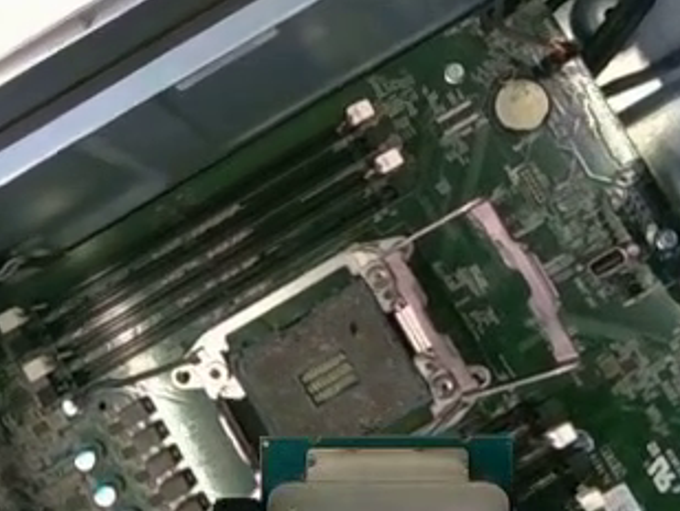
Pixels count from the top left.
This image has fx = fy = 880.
[INFO] estimated depth of the spot at pixel (533, 166): 32.8 cm.
[INFO] the cpu cover at (505, 289) depth (from camera): 32.8 cm.
[INFO] depth at the spot at pixel (249, 346): 32.5 cm.
